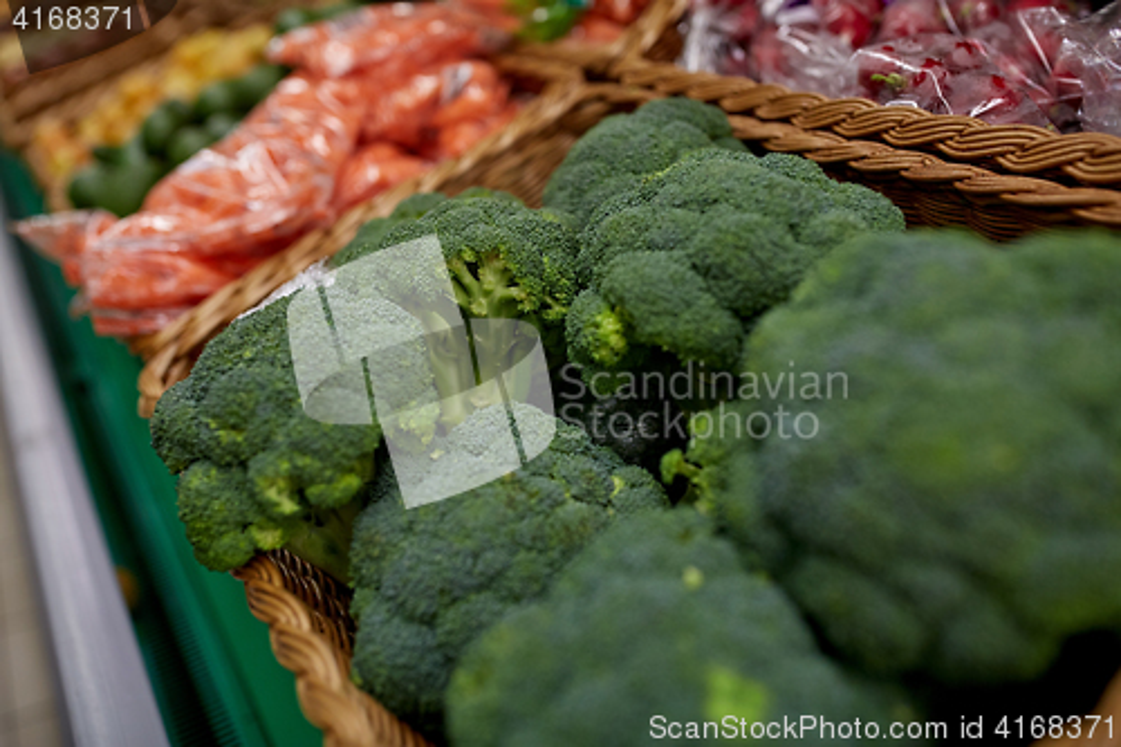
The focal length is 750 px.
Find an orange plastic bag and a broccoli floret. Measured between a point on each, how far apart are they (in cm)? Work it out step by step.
Orange plastic bag: pixel (433, 102), depth ≈ 65.7 cm
Broccoli floret: pixel (653, 649), depth ≈ 24.4 cm
Gap in the image plane ≈ 35.7 cm
Depth gap = 65.7 - 24.4 = 41.3 cm
Total distance = √(gap in the image plane² + depth gap²) = √(35.7² + 41.3²) = 54.6 cm
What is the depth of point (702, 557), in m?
0.27
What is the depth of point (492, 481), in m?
0.32
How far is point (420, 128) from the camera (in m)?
0.67
